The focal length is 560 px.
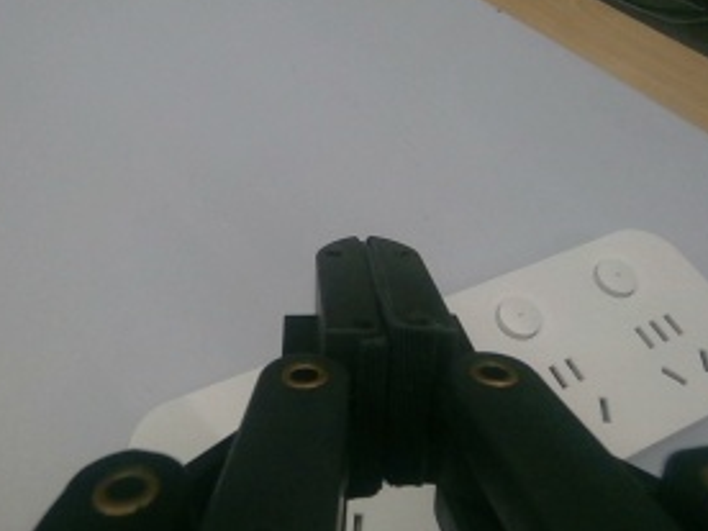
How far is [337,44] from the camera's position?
31.2 centimetres

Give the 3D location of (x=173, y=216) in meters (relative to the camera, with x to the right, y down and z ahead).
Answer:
(-0.078, -0.021, 0.235)

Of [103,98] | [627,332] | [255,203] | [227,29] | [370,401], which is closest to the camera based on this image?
[370,401]

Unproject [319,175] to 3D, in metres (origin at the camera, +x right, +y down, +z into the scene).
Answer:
(-0.016, -0.042, 0.257)

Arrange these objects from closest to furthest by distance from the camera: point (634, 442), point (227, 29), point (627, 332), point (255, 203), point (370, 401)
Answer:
point (370, 401)
point (634, 442)
point (627, 332)
point (255, 203)
point (227, 29)

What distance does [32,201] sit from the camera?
9.06 inches

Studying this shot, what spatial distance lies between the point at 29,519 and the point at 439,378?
158mm

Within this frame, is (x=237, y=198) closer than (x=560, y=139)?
Yes

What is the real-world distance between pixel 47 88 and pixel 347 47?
0.531ft

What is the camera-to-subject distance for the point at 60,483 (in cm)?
17.3

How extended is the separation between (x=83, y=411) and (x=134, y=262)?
0.06 metres

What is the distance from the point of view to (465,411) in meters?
0.07

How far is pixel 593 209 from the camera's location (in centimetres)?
26.6

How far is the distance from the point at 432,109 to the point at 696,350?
0.16 meters

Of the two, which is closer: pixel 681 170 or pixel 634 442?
pixel 634 442

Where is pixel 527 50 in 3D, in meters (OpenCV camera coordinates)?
(0.099, -0.124, 0.327)

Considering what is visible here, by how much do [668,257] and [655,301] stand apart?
0.02 meters

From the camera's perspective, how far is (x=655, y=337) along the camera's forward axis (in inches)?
7.70

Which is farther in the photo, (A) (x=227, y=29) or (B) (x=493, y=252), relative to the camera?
(A) (x=227, y=29)

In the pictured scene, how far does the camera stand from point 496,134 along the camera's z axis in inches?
11.24

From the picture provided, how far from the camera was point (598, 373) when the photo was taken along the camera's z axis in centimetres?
18.5

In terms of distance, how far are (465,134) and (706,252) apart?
11.8cm

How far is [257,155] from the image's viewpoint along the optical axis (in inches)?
10.22
